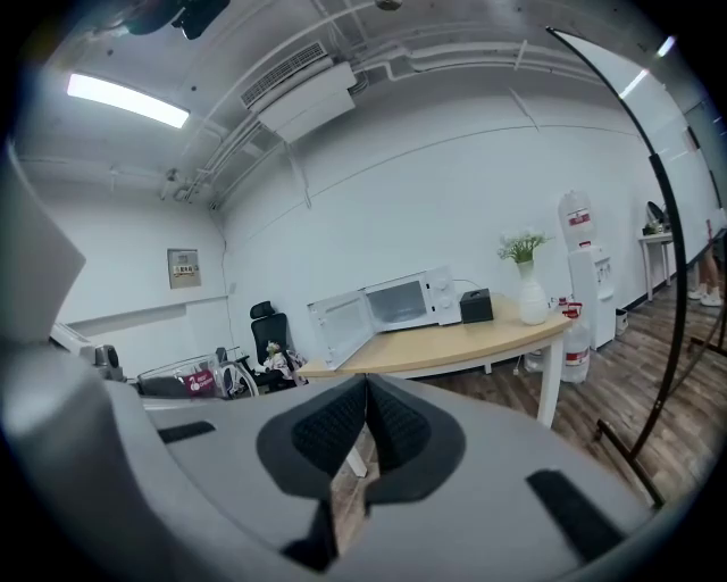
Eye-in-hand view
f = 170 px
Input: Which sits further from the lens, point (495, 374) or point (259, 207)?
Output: point (259, 207)
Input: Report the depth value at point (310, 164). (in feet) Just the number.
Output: 5.8
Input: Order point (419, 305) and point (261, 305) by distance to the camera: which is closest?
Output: point (419, 305)
